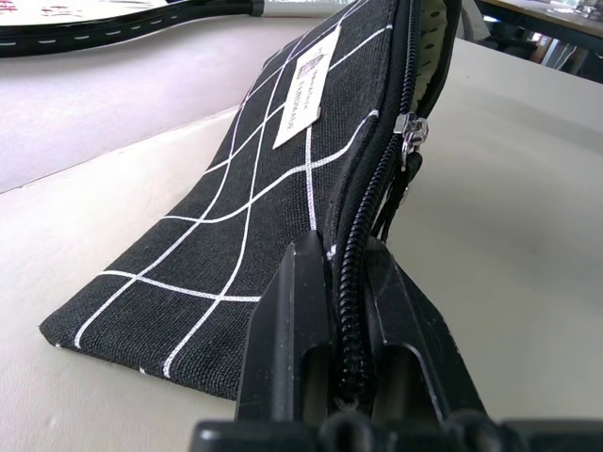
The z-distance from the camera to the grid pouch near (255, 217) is 133 mm.
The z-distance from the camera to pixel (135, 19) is 290 mm.
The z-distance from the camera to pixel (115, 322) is 119 mm.
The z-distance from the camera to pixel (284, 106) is 162 mm.
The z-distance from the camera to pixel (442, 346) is 61 mm.
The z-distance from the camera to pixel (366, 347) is 66 mm.
